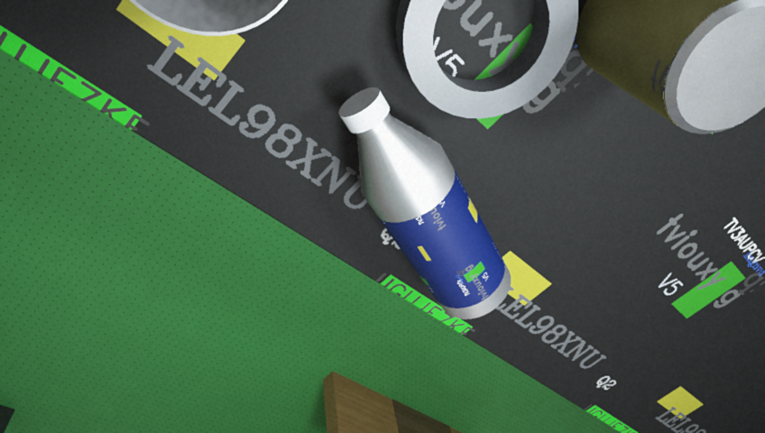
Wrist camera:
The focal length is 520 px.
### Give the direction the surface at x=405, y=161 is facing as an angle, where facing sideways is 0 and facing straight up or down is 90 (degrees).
58

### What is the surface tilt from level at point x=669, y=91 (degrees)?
47

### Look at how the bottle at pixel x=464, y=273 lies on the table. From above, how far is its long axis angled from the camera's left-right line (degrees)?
61

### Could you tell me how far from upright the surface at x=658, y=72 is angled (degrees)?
0

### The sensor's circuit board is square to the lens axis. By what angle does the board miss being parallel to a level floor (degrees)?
35

